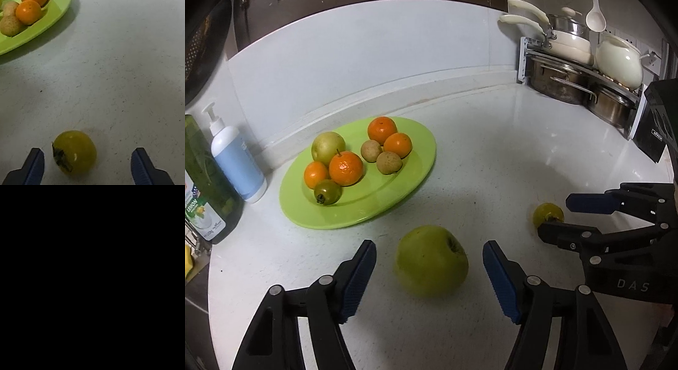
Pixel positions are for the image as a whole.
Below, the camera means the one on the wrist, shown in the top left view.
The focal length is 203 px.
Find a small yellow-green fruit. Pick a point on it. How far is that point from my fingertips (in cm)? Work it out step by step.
Where the fingertips would meet: pixel (89, 153), depth ≈ 12.9 cm
Small yellow-green fruit: pixel (75, 151), depth ≈ 11.6 cm
Forward = object depth − fingertip depth = 11.6 − 12.9 = -1.3 cm
Right of the fingertips ≈ -0.8 cm
Down from the fingertips ≈ -0.5 cm
Total distance = √(forward² + right² + down²) = √((-1.3)² + (-0.8)² + (-0.5)²) = 1.6 cm
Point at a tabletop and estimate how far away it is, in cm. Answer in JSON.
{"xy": [183, 69], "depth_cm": 18.2}
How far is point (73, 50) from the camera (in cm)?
21.0
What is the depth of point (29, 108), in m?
0.170
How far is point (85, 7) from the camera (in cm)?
26.5
